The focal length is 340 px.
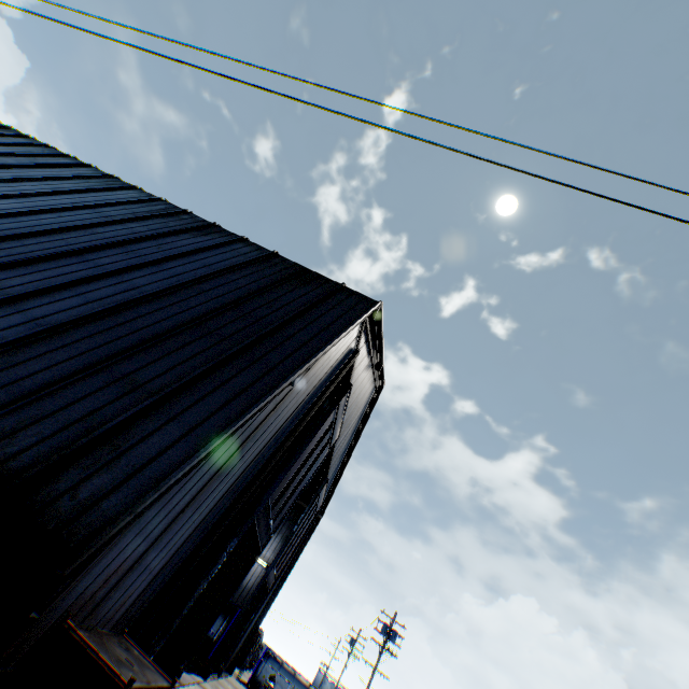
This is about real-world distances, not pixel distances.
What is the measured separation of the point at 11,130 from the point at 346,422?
71.4 feet

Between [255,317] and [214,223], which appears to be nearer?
[255,317]

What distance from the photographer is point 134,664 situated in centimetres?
464

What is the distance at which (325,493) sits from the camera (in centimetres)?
2588

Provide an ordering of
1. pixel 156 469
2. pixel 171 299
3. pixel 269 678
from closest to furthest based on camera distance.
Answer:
pixel 156 469, pixel 171 299, pixel 269 678

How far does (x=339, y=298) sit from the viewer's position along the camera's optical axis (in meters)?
11.0

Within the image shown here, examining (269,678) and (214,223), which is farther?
(269,678)

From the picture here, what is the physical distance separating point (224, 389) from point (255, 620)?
2573 centimetres

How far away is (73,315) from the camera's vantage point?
24.4 ft

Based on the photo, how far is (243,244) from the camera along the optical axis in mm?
12539

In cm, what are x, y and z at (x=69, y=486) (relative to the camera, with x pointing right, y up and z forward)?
(-379, -195, 474)

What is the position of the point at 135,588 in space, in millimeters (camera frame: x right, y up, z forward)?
(-3882, -4521, 6387)

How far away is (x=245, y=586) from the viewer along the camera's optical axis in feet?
84.5

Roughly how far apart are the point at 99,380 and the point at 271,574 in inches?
715

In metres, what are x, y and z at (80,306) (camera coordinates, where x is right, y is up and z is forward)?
(-5.93, 0.86, 7.73)

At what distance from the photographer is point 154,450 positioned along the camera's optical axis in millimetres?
5453

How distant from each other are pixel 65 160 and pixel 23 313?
12.1 metres

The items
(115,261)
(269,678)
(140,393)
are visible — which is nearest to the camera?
(140,393)

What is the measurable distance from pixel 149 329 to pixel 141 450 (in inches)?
127

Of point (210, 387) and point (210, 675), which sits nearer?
point (210, 387)

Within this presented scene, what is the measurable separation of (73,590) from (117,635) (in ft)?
3.75

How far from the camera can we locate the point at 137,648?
541cm

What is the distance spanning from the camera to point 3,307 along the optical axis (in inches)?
281
